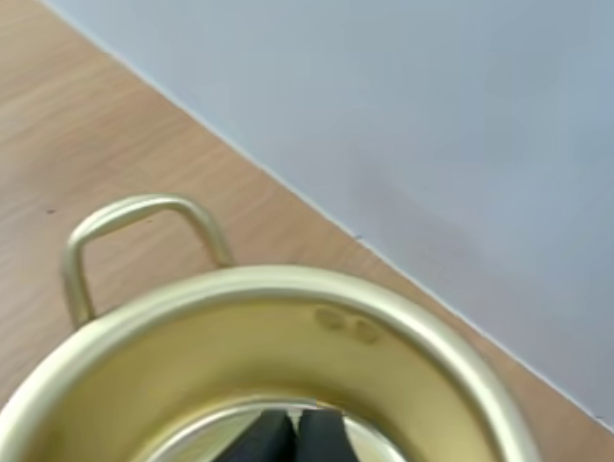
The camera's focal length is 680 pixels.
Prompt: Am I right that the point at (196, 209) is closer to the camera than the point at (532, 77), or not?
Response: No.

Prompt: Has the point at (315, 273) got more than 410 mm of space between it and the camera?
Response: No.

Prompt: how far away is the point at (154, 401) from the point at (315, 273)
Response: 64 mm.

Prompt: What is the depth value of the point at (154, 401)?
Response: 213 mm.

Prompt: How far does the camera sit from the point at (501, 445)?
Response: 193 mm.

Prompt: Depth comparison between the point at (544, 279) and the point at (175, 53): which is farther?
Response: The point at (175, 53).

